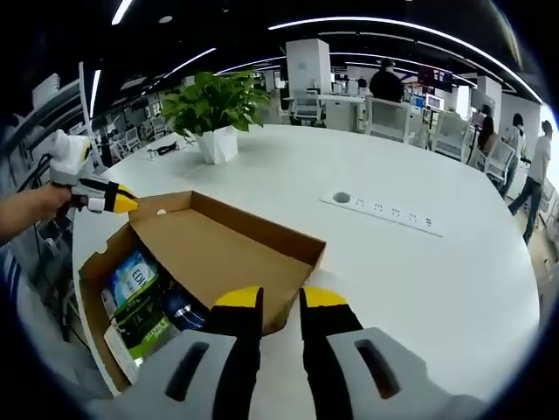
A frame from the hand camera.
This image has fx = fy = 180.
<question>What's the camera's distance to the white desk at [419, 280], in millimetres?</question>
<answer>About 211 millimetres.</answer>
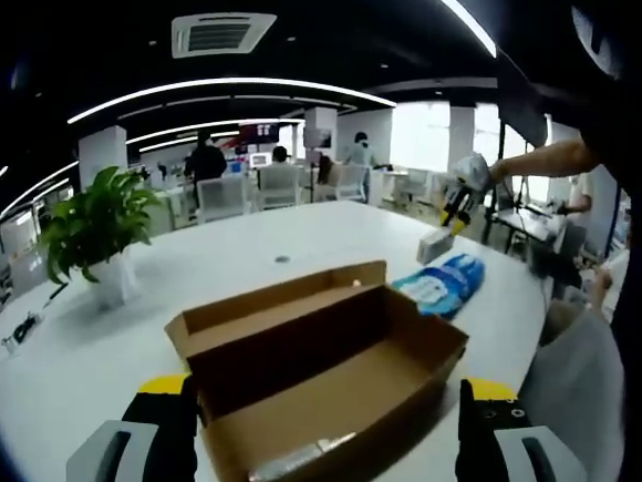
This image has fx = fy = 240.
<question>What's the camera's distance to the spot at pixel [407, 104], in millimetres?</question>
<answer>About 4488 millimetres.</answer>
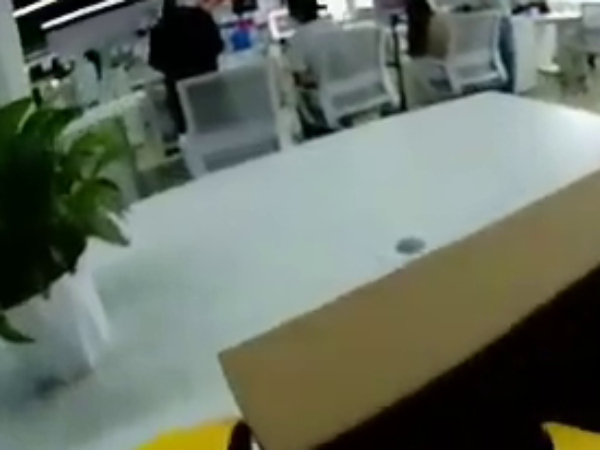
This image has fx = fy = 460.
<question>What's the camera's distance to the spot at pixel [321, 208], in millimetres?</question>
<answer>About 779 millimetres.</answer>
